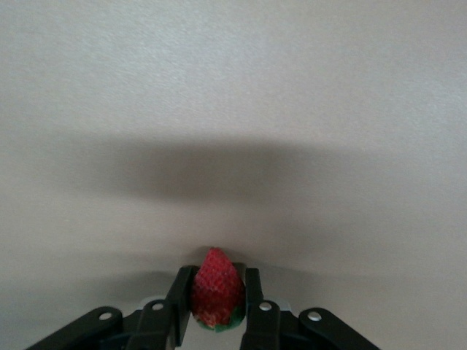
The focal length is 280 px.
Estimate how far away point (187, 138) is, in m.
0.137
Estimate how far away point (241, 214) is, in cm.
14.9
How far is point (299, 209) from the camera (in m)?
0.151
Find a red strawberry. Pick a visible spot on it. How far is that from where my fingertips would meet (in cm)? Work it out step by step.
Where the fingertips would meet: at (218, 285), depth: about 16.4 cm
Red strawberry: at (217, 288), depth: about 13.1 cm
Forward = object depth - fingertip depth = 13.1 - 16.4 = -3.3 cm
Right of the fingertips: about 0.2 cm
Down from the fingertips: about -1.1 cm
Total distance = sqrt(forward^2 + right^2 + down^2) = sqrt((-3.3)^2 + 0.2^2 + (-1.1)^2) = 3.5 cm
